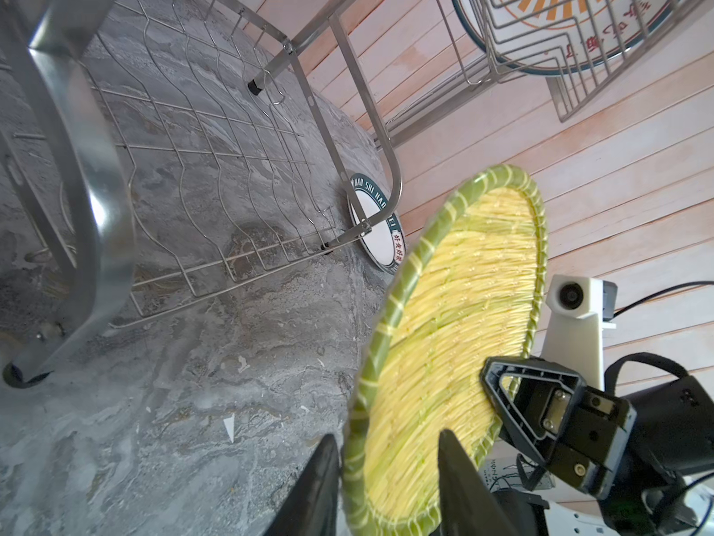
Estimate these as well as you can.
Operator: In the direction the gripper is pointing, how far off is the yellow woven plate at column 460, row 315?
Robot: around 0.070 meters
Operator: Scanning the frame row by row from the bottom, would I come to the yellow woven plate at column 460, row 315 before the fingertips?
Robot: no
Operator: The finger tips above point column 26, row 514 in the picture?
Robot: yes
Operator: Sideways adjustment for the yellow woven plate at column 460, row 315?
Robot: 0.039 meters to the right
